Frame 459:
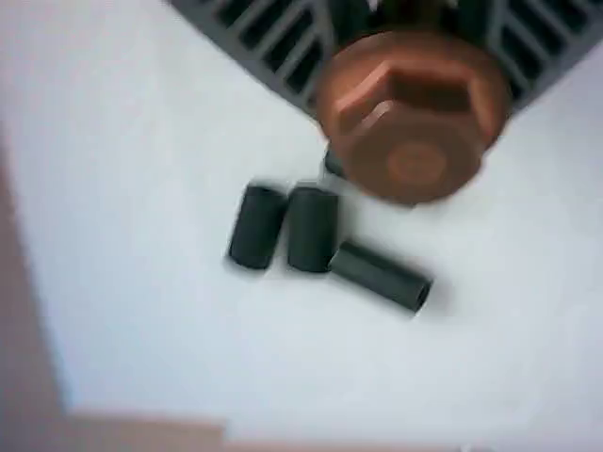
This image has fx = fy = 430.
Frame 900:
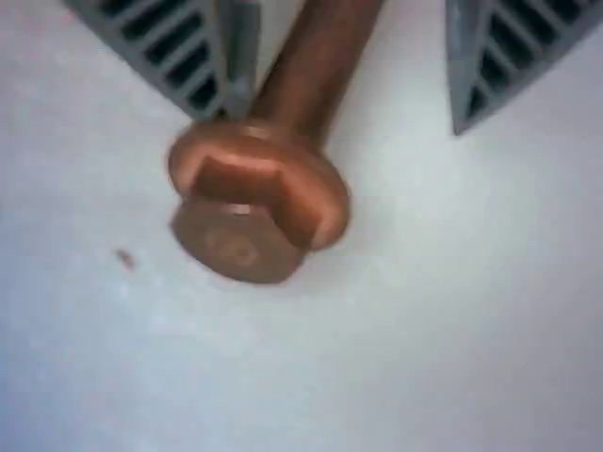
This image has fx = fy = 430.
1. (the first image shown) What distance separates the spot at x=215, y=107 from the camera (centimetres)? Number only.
31.1
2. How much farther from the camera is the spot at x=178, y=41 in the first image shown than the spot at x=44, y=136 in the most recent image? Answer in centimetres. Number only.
18.5
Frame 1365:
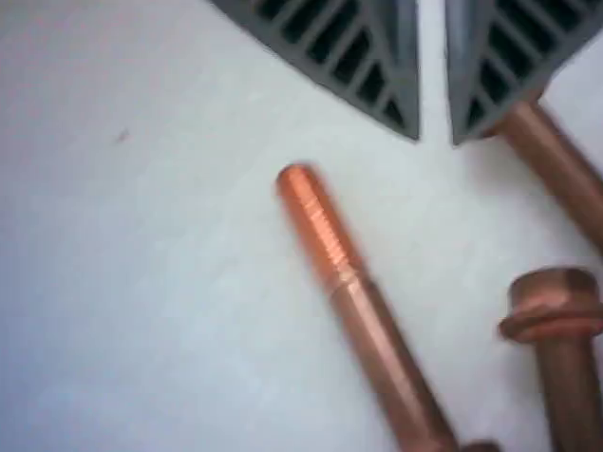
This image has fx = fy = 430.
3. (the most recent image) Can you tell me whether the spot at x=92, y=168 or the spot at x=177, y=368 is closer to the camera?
spot at x=92, y=168
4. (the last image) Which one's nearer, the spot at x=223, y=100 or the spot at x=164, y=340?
spot at x=223, y=100
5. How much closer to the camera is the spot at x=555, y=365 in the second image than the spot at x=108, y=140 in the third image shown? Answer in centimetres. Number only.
3.2
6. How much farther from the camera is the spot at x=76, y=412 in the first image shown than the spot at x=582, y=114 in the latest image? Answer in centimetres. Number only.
7.4
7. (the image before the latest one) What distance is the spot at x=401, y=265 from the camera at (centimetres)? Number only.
12.8
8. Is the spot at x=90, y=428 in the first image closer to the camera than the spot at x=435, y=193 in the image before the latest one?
No
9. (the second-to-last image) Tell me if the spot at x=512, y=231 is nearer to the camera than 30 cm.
Yes
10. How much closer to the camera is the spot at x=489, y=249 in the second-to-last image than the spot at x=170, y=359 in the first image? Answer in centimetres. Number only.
15.0
